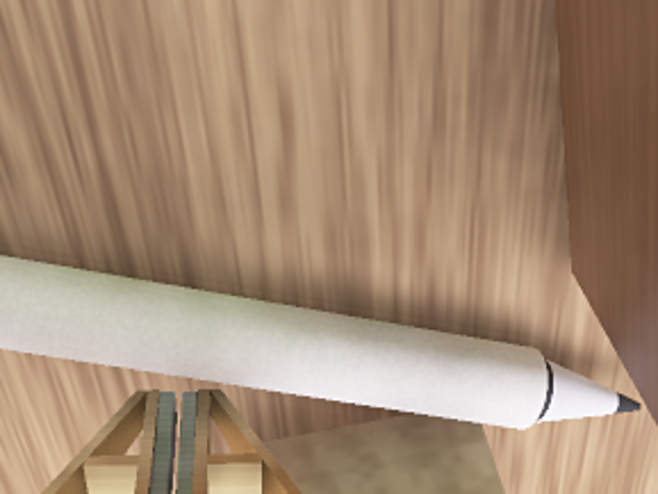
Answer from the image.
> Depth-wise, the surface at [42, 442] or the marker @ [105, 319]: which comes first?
the marker @ [105, 319]
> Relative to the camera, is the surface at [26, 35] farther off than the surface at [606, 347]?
no
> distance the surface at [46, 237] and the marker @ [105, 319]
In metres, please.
about 0.016 m
